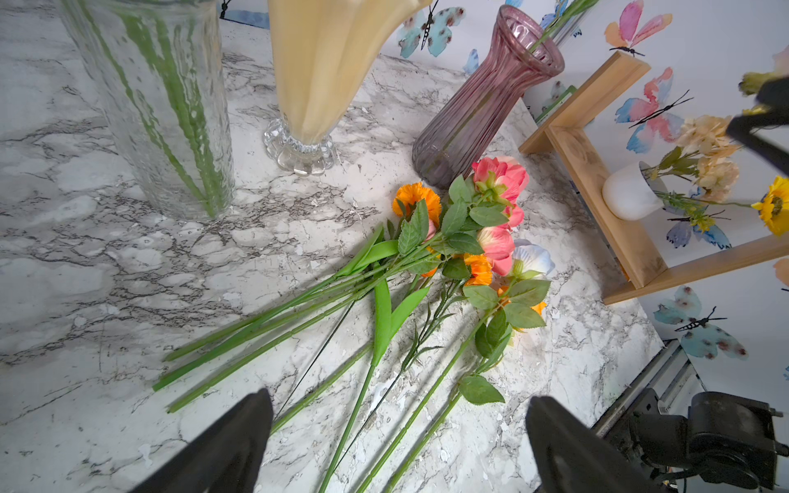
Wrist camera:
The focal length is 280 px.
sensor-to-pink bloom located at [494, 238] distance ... 14 in
